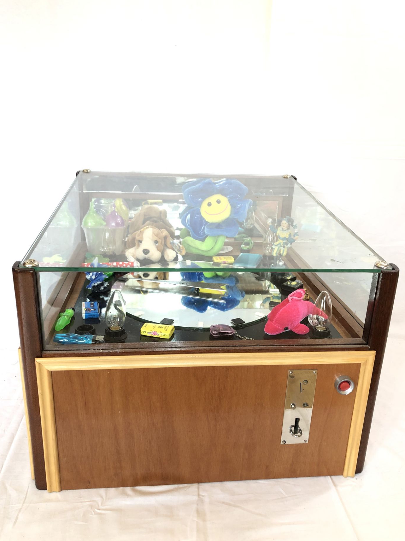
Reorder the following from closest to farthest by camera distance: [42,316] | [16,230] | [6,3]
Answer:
[42,316] < [6,3] < [16,230]

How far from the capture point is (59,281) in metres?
1.40

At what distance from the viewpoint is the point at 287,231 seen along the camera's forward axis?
4.54 ft

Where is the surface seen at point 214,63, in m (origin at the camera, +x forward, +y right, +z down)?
(1.85, 0.04, -0.74)

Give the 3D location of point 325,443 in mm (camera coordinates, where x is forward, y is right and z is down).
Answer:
(1257, 303, 424)

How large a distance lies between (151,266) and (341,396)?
55 centimetres

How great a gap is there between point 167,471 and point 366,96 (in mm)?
1540

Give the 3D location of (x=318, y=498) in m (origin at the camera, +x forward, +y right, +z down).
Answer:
(1.24, 0.28, 0.55)

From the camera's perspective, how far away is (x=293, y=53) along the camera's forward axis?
186 cm

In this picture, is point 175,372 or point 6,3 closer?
point 175,372

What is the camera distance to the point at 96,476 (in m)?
1.22

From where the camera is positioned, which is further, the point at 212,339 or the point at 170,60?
the point at 170,60

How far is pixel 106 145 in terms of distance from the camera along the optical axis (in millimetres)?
1944

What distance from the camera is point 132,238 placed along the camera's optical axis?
1267 millimetres

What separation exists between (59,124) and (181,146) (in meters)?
0.46

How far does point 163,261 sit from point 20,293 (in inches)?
12.0

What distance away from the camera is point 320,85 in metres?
1.92

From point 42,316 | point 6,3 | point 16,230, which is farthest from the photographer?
point 16,230

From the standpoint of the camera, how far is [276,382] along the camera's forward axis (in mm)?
1187

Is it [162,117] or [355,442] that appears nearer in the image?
[355,442]

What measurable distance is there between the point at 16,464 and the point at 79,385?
0.37 meters

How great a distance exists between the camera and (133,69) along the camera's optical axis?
72.2 inches

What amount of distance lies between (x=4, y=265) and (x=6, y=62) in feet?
2.54
